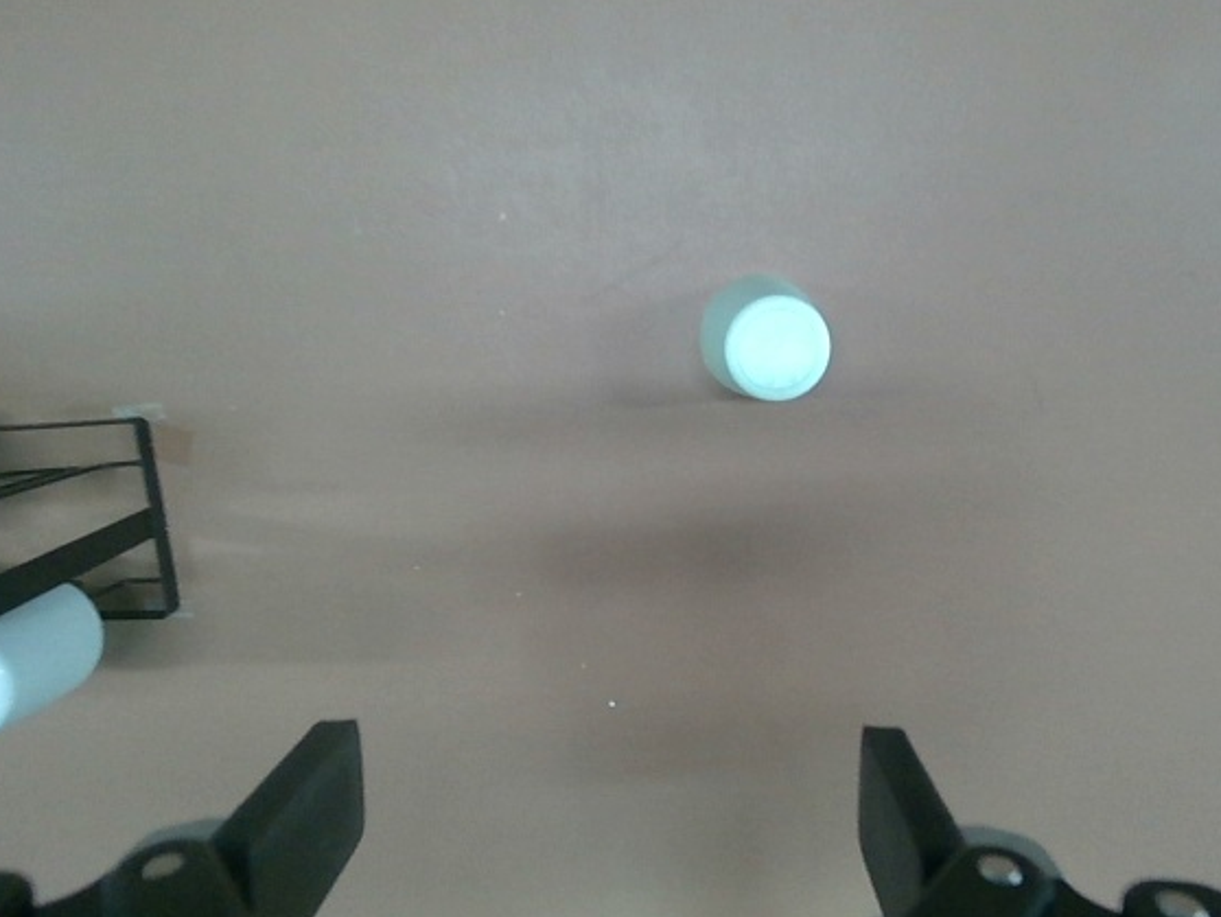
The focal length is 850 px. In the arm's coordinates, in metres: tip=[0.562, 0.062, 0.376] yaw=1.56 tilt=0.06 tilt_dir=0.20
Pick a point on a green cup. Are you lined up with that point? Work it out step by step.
Green cup: at (769, 340)
Where the gripper would land: (644, 430)
Gap right in the image ≈ 0.068 m
Gap up in the image ≈ 0.061 m
Image right, in the arm's axes = (cos(yaw), sin(yaw)) = (cos(1.56), sin(1.56)) = (0.011, 1.000)
Image up, in the arm's axes = (-sin(yaw), cos(yaw)) = (-1.000, 0.011)
Move = gap right × image right + gap up × image up = 0.068 × (0.011, 1.000) + 0.061 × (-1.000, 0.011) = (-0.060, 0.069) m
Target = tip + move = (0.562, 0.062) + (-0.060, 0.069) = (0.502, 0.131) m
Length of the move = √((-0.060)² + 0.069²) = 0.091 m
Lined up (within 0.02 m)? 0.091 ≥ 0.02, so no
